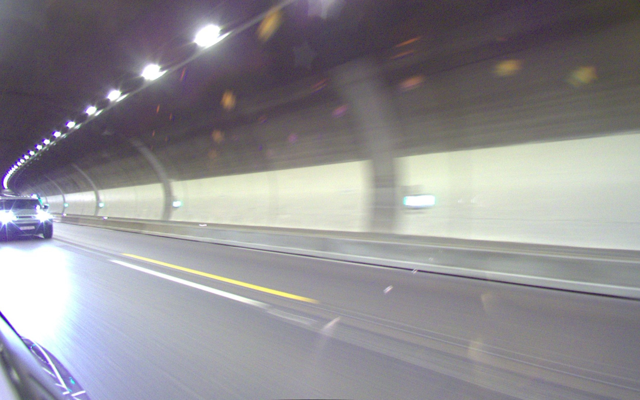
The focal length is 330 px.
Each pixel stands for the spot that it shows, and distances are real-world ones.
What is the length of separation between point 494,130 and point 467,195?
7.39 ft

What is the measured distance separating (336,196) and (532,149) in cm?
772

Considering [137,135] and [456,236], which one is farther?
[137,135]

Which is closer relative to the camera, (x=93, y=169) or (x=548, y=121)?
(x=548, y=121)

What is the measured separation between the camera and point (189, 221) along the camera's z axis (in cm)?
2386

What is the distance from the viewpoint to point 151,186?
28.4 meters

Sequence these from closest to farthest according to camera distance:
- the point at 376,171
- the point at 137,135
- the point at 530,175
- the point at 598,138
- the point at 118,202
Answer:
the point at 598,138, the point at 530,175, the point at 376,171, the point at 137,135, the point at 118,202

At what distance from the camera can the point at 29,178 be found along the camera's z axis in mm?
59736

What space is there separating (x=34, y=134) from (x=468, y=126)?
3631 centimetres

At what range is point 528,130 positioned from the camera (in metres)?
9.97

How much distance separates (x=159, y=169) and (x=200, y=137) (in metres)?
8.12

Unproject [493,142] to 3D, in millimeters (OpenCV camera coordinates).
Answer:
(5681, -1760, 10614)

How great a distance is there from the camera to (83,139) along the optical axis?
28.4 metres

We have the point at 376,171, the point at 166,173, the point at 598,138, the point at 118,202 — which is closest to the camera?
the point at 598,138

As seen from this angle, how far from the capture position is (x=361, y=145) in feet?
45.1

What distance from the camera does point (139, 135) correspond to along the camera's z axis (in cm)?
2327

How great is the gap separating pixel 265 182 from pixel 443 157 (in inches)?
388

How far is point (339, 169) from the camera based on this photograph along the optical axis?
1489cm

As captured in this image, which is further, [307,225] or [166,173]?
[166,173]

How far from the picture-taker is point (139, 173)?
93.9 feet

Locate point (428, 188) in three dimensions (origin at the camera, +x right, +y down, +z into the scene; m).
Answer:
(4.21, -0.38, 12.32)

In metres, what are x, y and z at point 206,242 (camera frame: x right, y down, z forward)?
(-3.99, 1.57, 12.25)

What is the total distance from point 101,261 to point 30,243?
7.63 m
